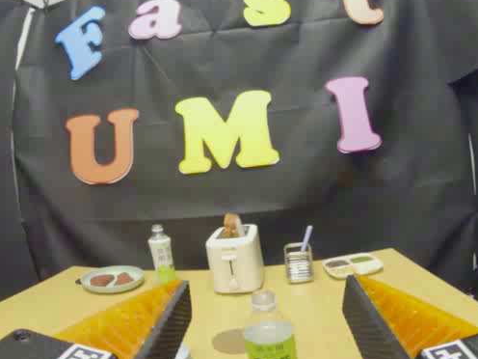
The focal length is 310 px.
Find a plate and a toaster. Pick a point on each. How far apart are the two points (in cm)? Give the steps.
Plate: pixel (113, 279), depth ≈ 75.4 cm
Toaster: pixel (235, 260), depth ≈ 69.1 cm
Offset in the image plane ≈ 39.8 cm
Depth offset = 75.4 − 69.1 = 6.3 cm
Distance = √(offset in the image plane² + depth offset²) = √(39.8² + 6.3²) = 40.3 cm
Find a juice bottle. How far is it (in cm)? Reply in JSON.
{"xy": [271, 356], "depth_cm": 26.9}
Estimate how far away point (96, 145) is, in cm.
104.3
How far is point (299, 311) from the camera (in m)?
0.571
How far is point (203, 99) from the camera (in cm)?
107.7
